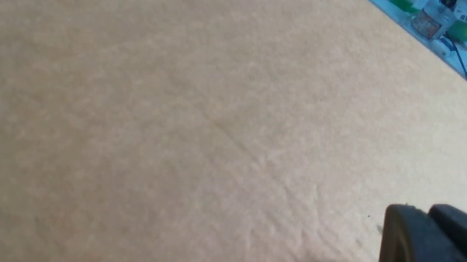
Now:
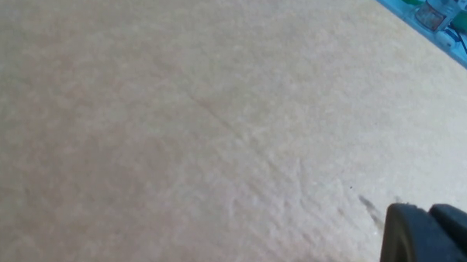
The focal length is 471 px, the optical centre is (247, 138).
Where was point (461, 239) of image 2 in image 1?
on the gripper
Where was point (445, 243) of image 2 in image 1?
on the gripper
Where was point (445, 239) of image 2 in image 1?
on the gripper
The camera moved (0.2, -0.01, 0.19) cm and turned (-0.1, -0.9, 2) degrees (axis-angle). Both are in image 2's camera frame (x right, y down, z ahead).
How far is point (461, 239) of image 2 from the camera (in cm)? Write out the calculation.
Same point in image 1: it moves with the camera, so can't triangulate
Depth by eye ≈ 9.8 cm
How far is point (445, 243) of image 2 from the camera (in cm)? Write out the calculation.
Same point in image 1: it moves with the camera, so can't triangulate
Depth by eye ≈ 9.6 cm
